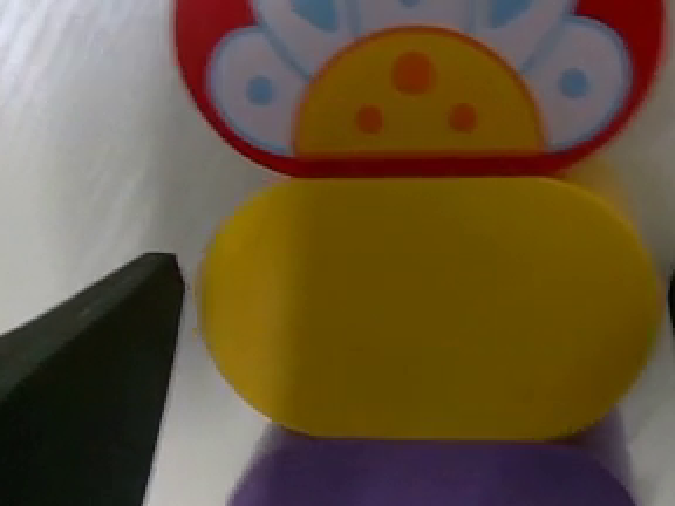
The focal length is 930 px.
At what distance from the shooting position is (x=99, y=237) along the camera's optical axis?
0.544 feet

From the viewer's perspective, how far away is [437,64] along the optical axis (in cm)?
11.3

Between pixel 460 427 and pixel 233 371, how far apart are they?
3.2 centimetres

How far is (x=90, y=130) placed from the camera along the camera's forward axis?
16.0 centimetres

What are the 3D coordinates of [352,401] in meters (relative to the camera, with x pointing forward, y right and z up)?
(0.130, 0.002, -0.020)

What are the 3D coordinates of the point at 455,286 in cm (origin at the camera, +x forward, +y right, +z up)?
(12.2, 1.6, -0.4)

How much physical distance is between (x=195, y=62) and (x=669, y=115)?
0.074 m

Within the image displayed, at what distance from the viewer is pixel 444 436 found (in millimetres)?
130

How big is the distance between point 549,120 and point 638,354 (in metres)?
0.034

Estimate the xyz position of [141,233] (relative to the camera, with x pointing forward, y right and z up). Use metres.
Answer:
(0.164, -0.033, 0.004)

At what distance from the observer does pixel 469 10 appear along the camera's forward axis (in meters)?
0.111

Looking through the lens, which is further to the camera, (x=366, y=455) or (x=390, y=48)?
(x=366, y=455)

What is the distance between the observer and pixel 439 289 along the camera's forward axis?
12.2cm

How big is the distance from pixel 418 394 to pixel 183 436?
0.207 ft

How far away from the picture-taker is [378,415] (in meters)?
0.130

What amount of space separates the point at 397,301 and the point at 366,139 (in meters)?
0.022

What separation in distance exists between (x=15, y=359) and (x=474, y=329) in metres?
0.056

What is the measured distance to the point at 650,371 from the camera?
6.11 inches

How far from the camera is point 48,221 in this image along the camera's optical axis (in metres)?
0.167

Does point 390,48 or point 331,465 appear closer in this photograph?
point 390,48
